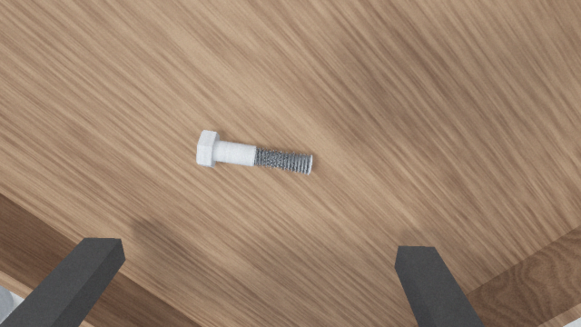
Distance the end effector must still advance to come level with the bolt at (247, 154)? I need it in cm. It's 1.1 cm.
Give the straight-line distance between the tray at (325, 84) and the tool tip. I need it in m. 0.066 m away.
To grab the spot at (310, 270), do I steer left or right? It's right for the spot at (310, 270).
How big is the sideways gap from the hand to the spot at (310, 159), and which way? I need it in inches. Something like 0.7 in to the right.
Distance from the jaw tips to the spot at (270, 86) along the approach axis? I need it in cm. 2.1 cm from the fingertips.
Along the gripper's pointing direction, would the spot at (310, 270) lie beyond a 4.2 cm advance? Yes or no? No.
